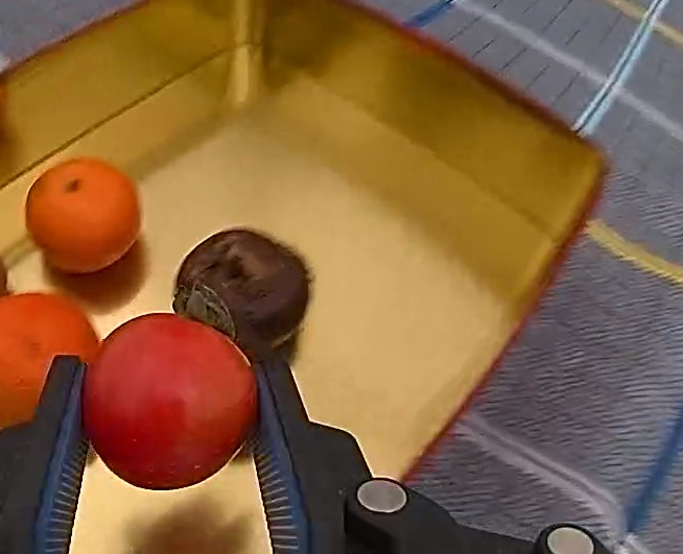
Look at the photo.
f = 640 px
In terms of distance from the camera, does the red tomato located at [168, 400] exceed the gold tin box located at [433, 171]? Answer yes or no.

no

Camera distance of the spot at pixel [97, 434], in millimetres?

102

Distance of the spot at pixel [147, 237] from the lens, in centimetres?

21.8

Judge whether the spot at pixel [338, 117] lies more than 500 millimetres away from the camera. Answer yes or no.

no

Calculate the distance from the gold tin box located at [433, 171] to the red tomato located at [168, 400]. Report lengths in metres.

0.180

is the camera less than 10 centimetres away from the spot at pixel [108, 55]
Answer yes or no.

no

